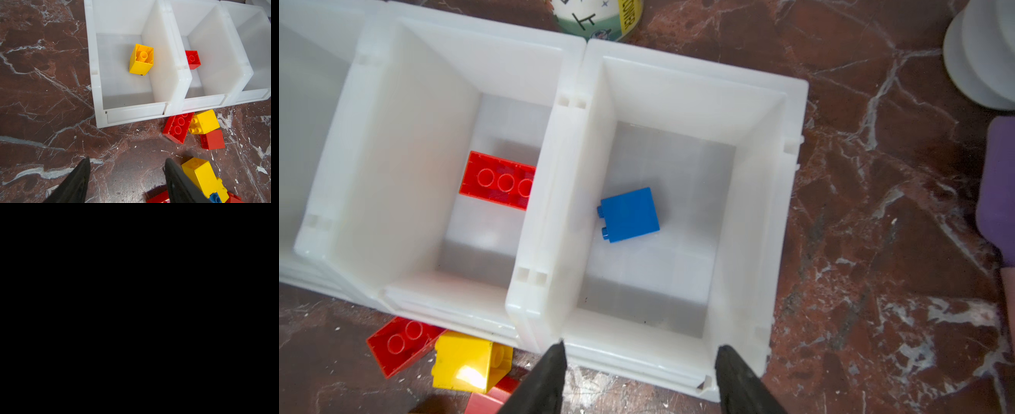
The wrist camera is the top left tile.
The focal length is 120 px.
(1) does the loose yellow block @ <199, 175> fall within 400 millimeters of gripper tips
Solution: yes
